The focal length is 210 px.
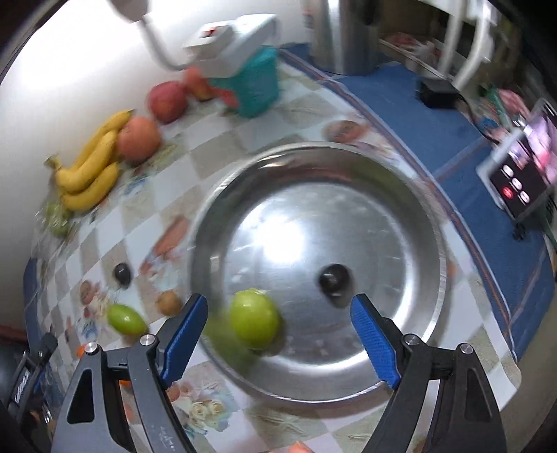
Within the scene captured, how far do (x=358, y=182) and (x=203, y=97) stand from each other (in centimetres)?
28.4

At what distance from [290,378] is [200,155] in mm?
273

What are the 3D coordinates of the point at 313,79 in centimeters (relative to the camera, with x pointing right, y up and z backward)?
(5.8, 25.6, -26.9)

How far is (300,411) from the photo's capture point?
0.15 m

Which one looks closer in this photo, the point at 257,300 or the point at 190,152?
the point at 257,300

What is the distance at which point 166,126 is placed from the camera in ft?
0.97

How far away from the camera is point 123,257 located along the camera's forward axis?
23.2 centimetres

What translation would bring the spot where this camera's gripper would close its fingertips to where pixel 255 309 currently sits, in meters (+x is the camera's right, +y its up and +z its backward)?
(-0.018, -0.017, -0.029)

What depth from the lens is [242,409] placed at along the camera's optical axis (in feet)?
0.53

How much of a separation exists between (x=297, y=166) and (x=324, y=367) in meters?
0.19

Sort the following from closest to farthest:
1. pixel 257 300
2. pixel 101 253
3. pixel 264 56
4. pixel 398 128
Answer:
pixel 257 300 < pixel 264 56 < pixel 398 128 < pixel 101 253

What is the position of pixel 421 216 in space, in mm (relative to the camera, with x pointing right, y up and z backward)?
(130, 21, -161)

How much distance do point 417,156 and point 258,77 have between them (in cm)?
21.6

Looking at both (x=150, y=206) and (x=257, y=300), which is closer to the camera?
(x=257, y=300)

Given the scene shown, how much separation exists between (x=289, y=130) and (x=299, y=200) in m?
0.10

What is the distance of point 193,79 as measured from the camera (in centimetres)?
24.8

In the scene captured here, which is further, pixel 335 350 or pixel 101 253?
pixel 101 253

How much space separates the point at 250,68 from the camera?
0.18 m

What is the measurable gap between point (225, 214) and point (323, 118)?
6.89 inches

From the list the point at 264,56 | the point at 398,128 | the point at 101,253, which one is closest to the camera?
the point at 264,56

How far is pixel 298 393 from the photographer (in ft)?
0.46

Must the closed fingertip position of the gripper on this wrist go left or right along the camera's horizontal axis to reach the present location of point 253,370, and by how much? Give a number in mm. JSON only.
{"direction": "left", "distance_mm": 21}

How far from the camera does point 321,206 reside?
0.21 meters

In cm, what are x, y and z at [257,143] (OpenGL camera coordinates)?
(-2.5, 11.8, -24.2)

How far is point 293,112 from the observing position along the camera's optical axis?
0.821 feet

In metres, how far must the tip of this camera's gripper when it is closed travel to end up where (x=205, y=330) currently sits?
0.08

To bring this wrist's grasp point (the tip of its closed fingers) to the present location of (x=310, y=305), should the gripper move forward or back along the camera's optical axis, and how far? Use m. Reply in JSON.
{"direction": "forward", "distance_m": 0.054}
